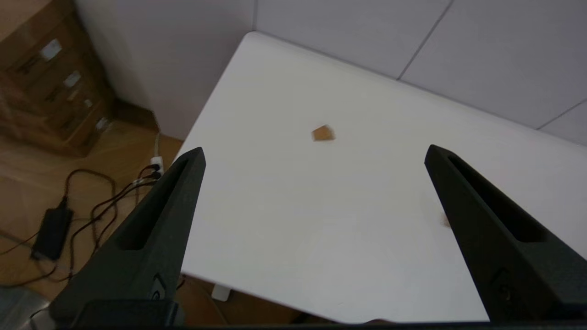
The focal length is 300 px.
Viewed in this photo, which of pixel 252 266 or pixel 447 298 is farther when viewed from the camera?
pixel 447 298

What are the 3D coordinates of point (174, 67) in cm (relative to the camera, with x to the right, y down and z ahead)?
(-40.9, -33.9, 97.8)

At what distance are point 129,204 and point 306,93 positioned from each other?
95.7 cm

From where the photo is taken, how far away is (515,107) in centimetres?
74.7

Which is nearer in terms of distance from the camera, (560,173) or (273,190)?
(273,190)

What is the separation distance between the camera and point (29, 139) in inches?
46.97

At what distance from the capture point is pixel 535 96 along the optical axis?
707mm

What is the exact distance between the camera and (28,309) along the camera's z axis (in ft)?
3.333

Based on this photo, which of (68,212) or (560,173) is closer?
(560,173)

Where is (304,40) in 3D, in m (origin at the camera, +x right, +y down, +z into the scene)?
(0.017, -0.326, 0.746)

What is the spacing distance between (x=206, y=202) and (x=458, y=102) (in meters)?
0.683

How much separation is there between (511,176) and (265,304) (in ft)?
3.035

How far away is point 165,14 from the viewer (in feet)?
2.633

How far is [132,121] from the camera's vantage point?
4.595ft

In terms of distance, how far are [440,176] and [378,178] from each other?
1.732 feet

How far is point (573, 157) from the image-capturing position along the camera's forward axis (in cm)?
76.7

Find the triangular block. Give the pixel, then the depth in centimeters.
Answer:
(323, 133), 64.4 centimeters

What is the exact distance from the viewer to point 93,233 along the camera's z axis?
45.57 inches
